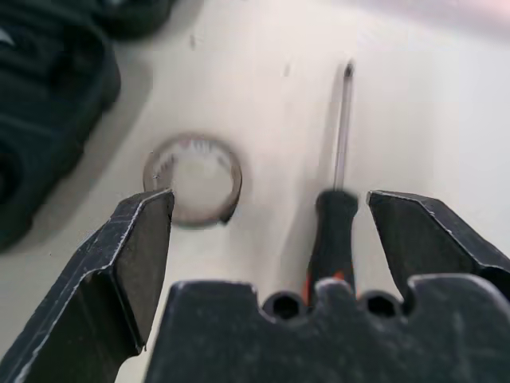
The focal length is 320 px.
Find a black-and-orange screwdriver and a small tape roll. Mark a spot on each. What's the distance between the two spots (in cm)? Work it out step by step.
Black-and-orange screwdriver: pixel (335, 204), depth ~ 15.7 cm
Small tape roll: pixel (194, 178), depth ~ 16.0 cm
Offset in the image plane ~ 7.1 cm
Depth offset = 16.0 - 15.7 = 0.3 cm
Distance = sqrt(offset in the image plane**2 + depth offset**2) = sqrt(7.1**2 + 0.3**2) = 7.1 cm
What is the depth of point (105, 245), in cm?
6.2
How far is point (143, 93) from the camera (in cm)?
17.7
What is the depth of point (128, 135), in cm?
16.7
